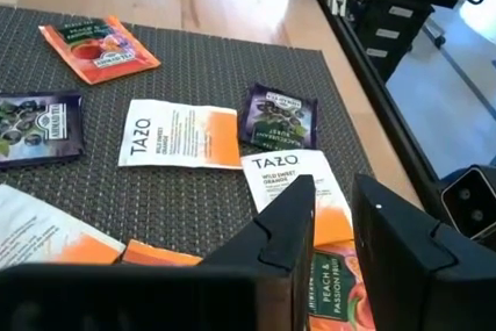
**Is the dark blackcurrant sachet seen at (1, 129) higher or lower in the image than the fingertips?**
higher

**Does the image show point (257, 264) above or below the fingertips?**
below

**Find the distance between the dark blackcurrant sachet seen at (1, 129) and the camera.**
about 0.227 meters

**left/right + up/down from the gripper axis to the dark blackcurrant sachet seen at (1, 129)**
left: 0.186 meters, down: 0.024 meters

